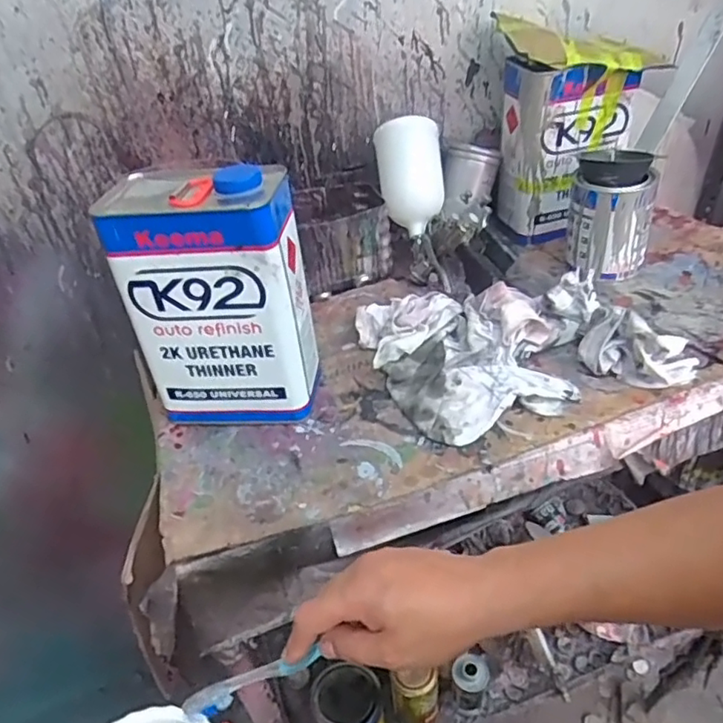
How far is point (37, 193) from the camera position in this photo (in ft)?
2.50

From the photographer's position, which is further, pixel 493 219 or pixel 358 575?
pixel 493 219

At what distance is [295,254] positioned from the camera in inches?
22.96

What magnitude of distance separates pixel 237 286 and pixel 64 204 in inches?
15.36

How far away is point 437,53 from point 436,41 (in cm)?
1.6

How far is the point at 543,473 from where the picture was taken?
57.3cm

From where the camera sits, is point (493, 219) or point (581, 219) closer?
point (581, 219)

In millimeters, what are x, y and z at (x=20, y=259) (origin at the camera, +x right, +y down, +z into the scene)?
(-465, -139, 806)

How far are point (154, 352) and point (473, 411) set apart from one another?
0.33 metres

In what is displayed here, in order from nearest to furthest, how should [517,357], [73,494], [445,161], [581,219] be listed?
[517,357] < [581,219] < [445,161] < [73,494]

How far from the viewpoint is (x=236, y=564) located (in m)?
0.53

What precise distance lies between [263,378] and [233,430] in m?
0.08

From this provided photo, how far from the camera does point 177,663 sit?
52.5cm

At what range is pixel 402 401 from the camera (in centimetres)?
63.3

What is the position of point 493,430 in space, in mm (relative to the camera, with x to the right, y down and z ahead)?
(132, 69, 594)

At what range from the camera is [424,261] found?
31.60 inches

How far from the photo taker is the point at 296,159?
843 mm

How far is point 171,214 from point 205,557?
0.30 meters

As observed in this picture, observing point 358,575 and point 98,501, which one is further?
point 98,501

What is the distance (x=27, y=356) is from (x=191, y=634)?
557 mm

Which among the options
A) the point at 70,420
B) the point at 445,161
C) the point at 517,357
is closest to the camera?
the point at 517,357

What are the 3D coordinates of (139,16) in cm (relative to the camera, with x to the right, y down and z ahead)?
(-25.6, -39.8, 68.3)

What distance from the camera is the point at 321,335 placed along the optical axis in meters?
0.76
